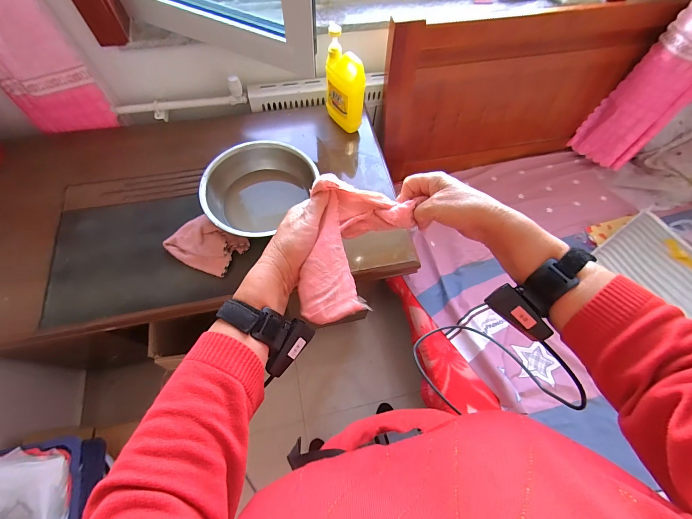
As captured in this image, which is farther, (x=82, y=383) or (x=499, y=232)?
(x=82, y=383)

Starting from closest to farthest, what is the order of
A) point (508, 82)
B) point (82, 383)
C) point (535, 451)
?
point (535, 451) → point (508, 82) → point (82, 383)

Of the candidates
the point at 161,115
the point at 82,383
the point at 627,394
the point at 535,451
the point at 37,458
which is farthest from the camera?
the point at 82,383

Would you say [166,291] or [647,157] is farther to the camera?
[647,157]

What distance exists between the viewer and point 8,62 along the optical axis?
0.671m

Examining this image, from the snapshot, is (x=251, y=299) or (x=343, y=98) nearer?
(x=251, y=299)

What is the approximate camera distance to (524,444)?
0.253 meters

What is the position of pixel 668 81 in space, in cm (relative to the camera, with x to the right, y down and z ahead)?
(96.3, -53.2, 94.0)

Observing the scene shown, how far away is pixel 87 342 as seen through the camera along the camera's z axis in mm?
1138

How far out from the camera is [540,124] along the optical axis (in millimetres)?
1148

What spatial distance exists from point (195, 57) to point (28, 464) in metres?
1.013

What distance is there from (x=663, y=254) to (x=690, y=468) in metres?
1.193

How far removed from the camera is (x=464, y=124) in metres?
1.092

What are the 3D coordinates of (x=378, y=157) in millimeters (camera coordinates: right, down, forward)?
(90, -285, 878)

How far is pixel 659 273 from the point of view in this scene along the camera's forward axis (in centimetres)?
104.7

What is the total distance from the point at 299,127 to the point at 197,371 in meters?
0.798

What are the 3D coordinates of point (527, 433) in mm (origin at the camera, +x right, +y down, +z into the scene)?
(155, 149, 270)

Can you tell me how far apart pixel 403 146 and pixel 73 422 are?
152.0cm

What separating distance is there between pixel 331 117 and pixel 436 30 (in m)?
0.353

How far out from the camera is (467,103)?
103.8 centimetres

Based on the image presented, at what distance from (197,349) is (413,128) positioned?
0.984 meters

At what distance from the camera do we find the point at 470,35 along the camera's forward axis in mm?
875

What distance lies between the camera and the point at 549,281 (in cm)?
32.6
